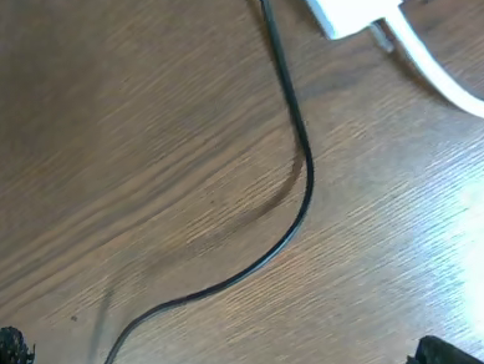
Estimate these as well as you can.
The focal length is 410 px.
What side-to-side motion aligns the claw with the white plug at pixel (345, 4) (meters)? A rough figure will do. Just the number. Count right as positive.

0.06

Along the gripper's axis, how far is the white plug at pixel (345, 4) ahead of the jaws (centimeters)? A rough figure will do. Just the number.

16

